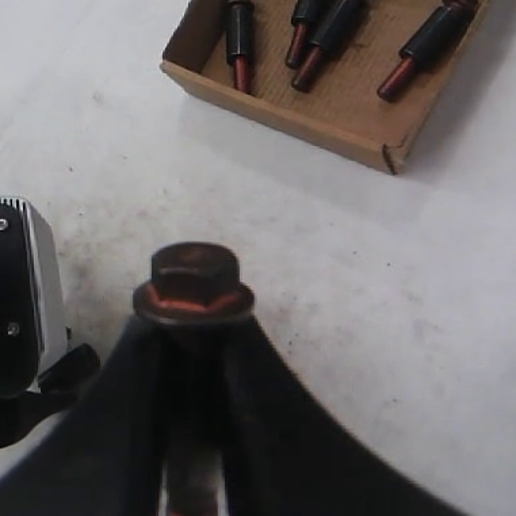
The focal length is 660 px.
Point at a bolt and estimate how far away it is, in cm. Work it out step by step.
Position in the image: (446, 25)
Opposite edges: (413, 34), (440, 56)
Span in pixels = sqrt((440 - 413)^2 + (56 - 34)^2) = 35 px
Actual span: about 2.0 cm
Depth = focal length * actual span / span in pixels = 660 * 2.0 / 35 = 37.7 cm
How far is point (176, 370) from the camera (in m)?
0.10
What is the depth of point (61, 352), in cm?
27.1
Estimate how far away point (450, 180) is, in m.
0.36
